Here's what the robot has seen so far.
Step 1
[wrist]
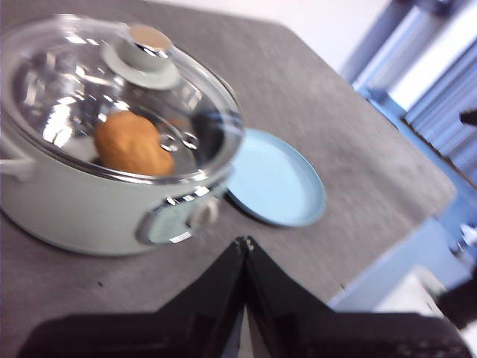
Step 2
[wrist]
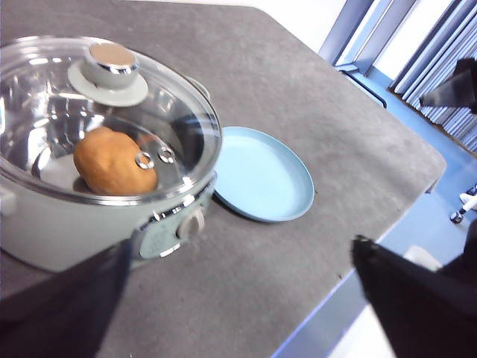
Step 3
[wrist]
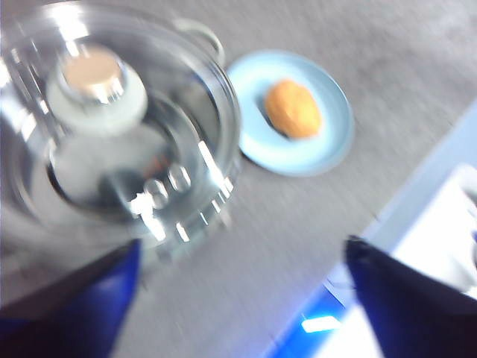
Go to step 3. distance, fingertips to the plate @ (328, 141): 397 mm.
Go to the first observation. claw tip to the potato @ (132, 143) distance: 236 mm.
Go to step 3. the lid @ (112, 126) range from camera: 261 mm.
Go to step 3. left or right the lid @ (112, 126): Left.
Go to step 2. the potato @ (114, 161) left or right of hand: Left.
